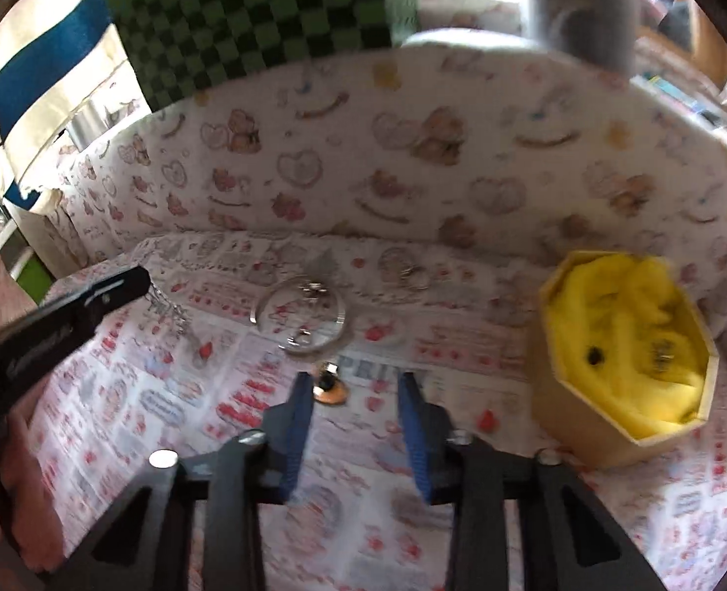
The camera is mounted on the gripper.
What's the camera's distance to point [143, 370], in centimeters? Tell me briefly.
Point [143, 370] sits about 17.4 centimeters away.
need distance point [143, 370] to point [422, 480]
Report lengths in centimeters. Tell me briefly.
Somewhere around 20.6 centimeters.
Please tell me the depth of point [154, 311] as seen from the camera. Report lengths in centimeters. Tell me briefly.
Close to 21.0 centimeters.
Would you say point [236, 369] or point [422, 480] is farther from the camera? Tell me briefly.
Point [236, 369] is further.
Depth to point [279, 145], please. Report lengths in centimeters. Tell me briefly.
18.3 centimeters or so.
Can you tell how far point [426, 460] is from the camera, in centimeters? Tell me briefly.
Roughly 7.0 centimeters.
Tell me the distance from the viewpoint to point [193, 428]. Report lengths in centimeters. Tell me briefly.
Close to 14.7 centimeters.
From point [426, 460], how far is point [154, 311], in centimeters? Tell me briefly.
They're about 24.0 centimeters apart.
